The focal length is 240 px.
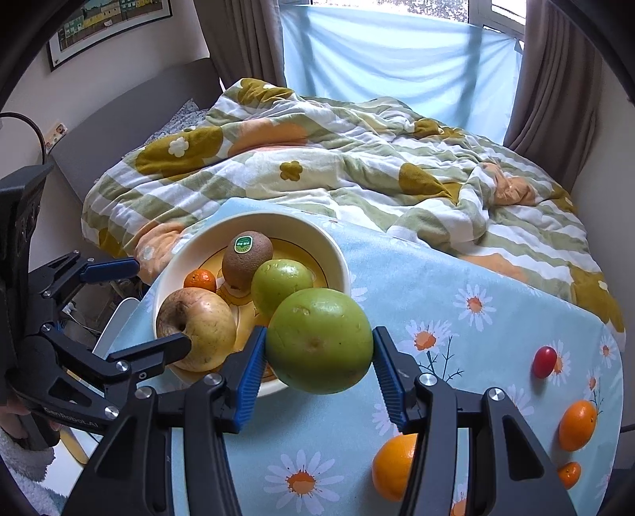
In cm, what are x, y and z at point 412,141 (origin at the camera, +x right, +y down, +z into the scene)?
(36.1, -49.7, 79.1)

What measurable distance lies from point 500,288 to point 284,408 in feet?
0.879

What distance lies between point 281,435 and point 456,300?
0.709 feet

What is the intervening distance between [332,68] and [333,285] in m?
1.424

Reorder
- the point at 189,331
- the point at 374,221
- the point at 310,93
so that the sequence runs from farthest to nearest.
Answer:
the point at 310,93
the point at 374,221
the point at 189,331

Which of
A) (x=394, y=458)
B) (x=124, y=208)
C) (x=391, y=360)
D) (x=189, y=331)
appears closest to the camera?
(x=391, y=360)

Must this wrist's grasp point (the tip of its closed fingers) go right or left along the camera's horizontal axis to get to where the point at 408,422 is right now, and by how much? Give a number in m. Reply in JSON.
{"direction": "right", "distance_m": 0.027}

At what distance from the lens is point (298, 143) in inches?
28.77

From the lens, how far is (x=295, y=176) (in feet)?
2.079

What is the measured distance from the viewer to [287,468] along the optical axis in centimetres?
15.3

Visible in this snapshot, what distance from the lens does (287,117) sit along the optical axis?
2.243 ft

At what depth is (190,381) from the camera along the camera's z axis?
165 mm

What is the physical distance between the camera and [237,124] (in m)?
0.680

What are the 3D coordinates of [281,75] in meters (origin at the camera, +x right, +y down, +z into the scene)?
(-0.204, -1.109, 1.036)

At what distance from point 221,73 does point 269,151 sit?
102.5 cm

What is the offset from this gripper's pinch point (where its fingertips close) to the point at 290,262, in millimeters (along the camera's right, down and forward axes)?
(-24, -44, 75)

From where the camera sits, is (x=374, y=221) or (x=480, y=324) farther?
(x=374, y=221)

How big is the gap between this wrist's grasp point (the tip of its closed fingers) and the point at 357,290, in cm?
12.4

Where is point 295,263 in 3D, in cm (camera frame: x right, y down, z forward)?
(-1.9, -0.7, 20.4)

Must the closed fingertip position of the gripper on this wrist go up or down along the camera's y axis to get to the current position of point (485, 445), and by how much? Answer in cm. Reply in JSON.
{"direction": "down", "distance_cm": 1.6}

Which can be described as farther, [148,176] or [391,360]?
[148,176]

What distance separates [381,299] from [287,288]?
10.1 centimetres

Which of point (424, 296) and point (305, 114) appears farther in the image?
point (305, 114)

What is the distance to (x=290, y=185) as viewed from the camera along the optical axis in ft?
2.087

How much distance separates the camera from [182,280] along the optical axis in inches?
9.74

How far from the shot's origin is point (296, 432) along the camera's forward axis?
0.173 m

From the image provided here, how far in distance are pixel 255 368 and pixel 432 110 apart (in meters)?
1.461
